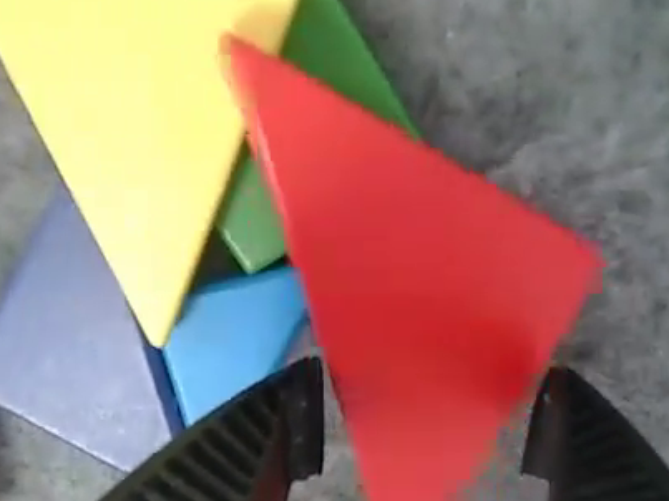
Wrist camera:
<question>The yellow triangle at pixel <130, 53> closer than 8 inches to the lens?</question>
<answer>Yes.</answer>
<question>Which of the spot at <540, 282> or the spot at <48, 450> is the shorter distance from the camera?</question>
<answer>The spot at <540, 282>.</answer>
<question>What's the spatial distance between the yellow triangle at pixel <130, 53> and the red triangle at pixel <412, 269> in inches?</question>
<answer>About 2.1 inches.</answer>
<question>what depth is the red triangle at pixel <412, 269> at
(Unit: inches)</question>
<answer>About 4.4 inches.</answer>
